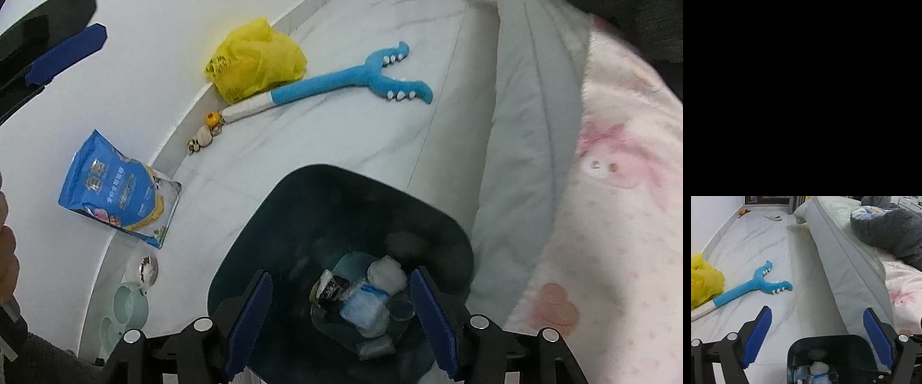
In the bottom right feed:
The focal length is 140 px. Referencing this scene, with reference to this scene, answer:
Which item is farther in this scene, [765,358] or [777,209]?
[777,209]

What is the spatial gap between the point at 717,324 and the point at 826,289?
65.9 cm

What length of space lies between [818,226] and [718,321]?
2.576 ft

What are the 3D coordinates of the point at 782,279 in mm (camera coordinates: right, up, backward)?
(-148, 62, -874)

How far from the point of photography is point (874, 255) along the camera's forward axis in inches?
14.76

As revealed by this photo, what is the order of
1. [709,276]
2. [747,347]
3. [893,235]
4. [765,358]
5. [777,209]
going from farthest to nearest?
[777,209]
[709,276]
[765,358]
[893,235]
[747,347]

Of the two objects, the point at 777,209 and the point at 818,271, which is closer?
the point at 818,271

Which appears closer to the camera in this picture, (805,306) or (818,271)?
(805,306)

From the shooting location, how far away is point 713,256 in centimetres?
94.5

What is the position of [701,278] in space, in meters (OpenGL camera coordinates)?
(-0.549, 0.040, -0.587)

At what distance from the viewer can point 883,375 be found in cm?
14.6

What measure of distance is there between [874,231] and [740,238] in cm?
119.7

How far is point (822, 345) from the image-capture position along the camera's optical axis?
393 mm

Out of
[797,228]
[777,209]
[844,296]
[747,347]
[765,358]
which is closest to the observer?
[747,347]

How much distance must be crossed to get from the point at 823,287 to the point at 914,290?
61.7 centimetres

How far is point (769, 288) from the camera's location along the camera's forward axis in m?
0.771

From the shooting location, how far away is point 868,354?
0.334 metres

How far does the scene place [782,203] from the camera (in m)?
1.845

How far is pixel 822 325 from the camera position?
688mm

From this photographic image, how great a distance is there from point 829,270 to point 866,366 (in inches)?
16.55

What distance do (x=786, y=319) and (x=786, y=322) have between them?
0.81 inches

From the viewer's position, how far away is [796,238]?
1.250m

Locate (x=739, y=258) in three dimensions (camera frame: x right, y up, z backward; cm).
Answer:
(-51.4, 22.6, -96.6)
